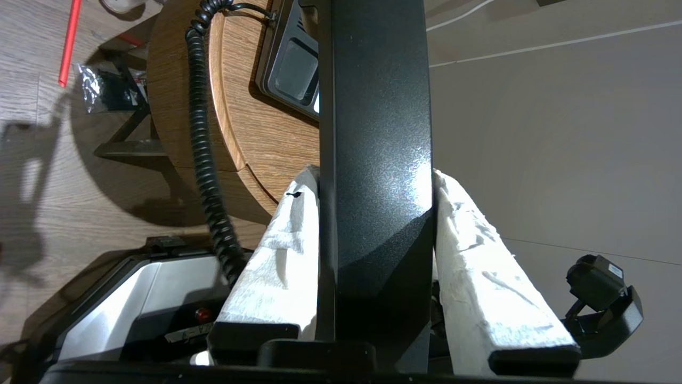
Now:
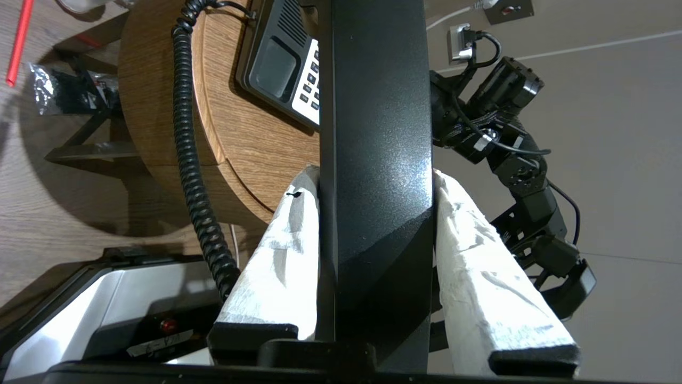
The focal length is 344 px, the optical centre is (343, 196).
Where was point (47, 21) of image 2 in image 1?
[92, 23]
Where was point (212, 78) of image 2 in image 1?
[232, 83]
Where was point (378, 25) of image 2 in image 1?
moved
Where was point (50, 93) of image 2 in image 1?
[96, 91]
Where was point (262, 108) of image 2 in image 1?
[284, 111]
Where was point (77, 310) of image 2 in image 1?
[120, 297]
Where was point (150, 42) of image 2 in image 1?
[172, 49]
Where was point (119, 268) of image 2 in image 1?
[156, 259]
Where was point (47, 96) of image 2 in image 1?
[93, 95]
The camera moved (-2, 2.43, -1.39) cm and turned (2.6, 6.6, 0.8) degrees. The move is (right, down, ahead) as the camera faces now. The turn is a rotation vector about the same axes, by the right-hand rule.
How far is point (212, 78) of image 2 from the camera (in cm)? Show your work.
Match in image 1: (232, 83)
Lens distortion: small
Corrected for the turn = (232, 83) rotated by (-2.6, -6.6, -0.8) degrees = (187, 97)
Disparity in x = 187 - 212 = -25 px
Pixels from centre = 187 - 343 = -156 px
Depth = (focal length * move right - pixels from centre * move ahead) / disparity = (344 * (-2) - (-156) * (-1.39)) / (-25) = (-688 - 216.84) / (-25) = -904.84 / (-25) = 36.2 cm
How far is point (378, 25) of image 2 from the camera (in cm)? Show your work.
Match in image 1: it moved, so can't triangulate
Estimated depth ~ 11.1 cm
